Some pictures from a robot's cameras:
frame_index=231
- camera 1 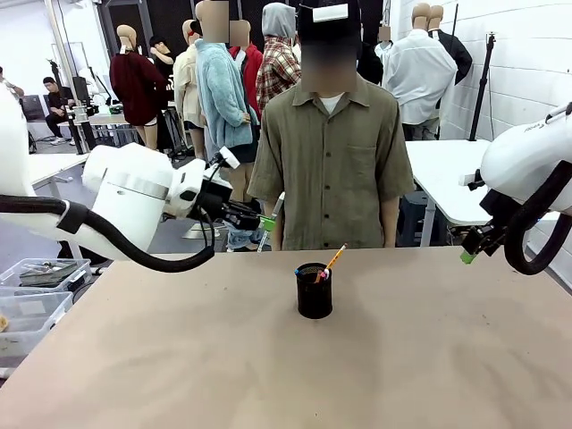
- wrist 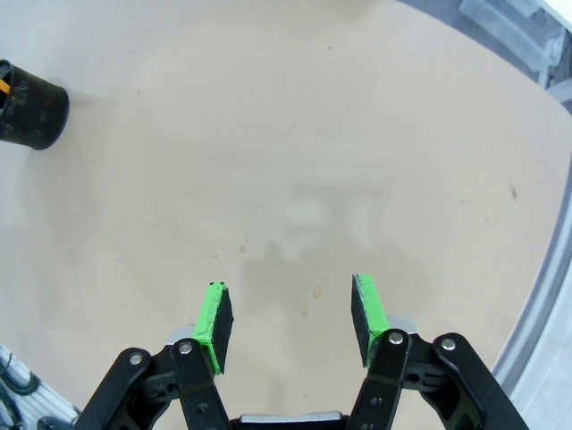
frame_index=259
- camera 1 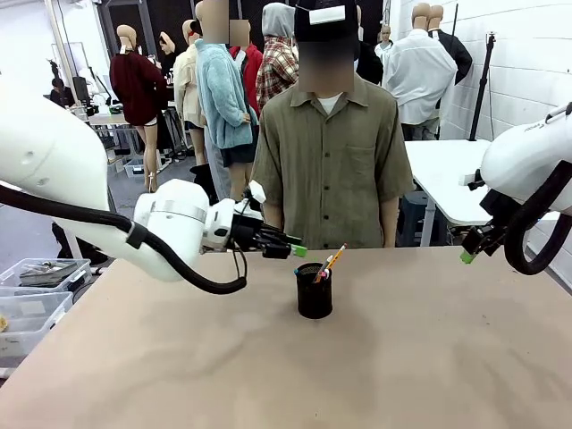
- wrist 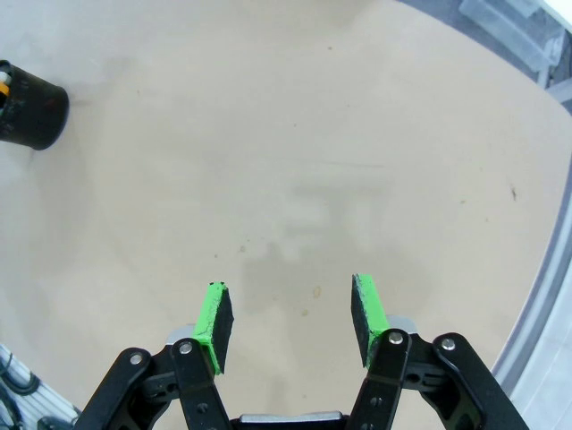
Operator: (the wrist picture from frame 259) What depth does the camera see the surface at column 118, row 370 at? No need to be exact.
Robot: 3 inches
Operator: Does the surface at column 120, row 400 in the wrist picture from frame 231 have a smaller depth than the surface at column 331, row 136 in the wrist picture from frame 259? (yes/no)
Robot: Yes
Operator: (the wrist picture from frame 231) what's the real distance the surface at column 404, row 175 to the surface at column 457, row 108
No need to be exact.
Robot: 3 inches
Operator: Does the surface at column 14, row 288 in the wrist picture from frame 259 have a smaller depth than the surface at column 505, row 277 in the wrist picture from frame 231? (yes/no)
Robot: No
